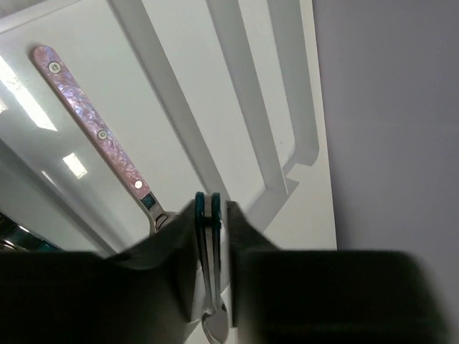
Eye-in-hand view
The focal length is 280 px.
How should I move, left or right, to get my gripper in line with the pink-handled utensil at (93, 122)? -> From what I can see, left.
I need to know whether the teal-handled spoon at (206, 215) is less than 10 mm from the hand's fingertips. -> No.
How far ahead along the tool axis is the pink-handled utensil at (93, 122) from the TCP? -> Something like 61 mm.
